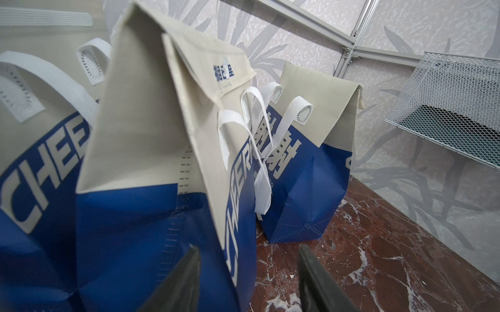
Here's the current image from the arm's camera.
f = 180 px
What's the fingertip-to-target distance if the target is the bag seen at (308, 161)? Tell me briefly.
Answer: It measures 16.7 cm.
how much up/down does the arm need to go, in the gripper frame, to face the white handle seen at (299, 103) straight on
Tell me briefly.
Answer: Approximately 3.9 cm up.
Which way is the white handle seen at (299, 103) from the gripper, left or right? Tell me briefly.
Answer: Going by the photo, right.
Along the approach direction, how far must the gripper still advance to reach the white handle seen at (299, 103)? Tell me briefly.
Answer: Estimated 18.4 cm.
